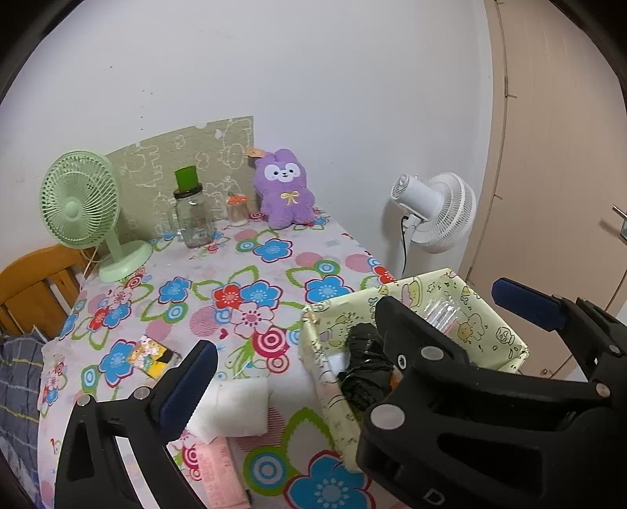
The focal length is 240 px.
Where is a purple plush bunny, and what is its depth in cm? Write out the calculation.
Pixel: (279, 179)
Edge pixels: (260, 194), (306, 182)
Size in the image = √((306 - 260)² + (194 - 182)²) = 48 px
Real size ≈ 12.0 cm
Depth = focal length × real size / size in the image = 240 × 12.0 / 48 = 60.0 cm
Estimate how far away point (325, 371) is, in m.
0.173
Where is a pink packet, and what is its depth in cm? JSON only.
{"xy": [223, 465], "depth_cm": 17.0}
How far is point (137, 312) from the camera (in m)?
0.354
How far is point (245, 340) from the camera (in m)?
0.317
